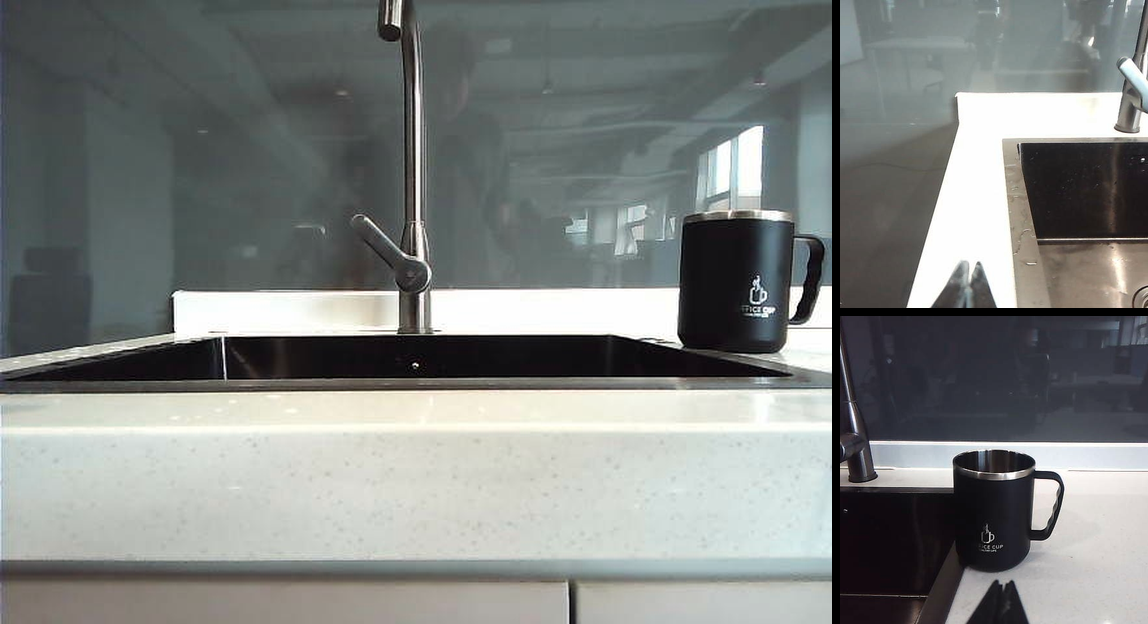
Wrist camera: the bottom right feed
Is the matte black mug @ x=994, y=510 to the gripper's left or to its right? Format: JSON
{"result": "left"}
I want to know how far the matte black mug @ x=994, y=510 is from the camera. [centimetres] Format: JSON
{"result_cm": 28.2}
